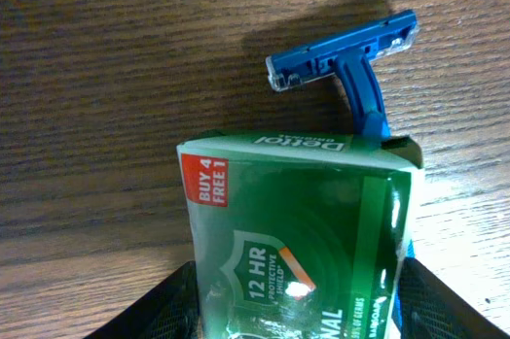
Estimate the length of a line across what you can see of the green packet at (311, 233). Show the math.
Real size ≈ 5.0 cm
Edge pixels: (192, 235), (406, 233)
Size in pixels = √((406 − 192)² + (235 − 233)²) = 214 px
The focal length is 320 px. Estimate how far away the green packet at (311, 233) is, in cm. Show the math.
Distance from the camera = focal length × real size ÷ size in pixels = 320 × 5.0 ÷ 214 = 7.5 cm
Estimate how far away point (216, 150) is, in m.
0.070
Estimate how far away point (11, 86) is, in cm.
8.9
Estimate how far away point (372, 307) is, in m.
0.074
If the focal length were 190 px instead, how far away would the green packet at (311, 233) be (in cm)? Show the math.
Distance from the camera = focal length × real size ÷ size in pixels = 190 × 5.0 ÷ 214 = 4.4 cm
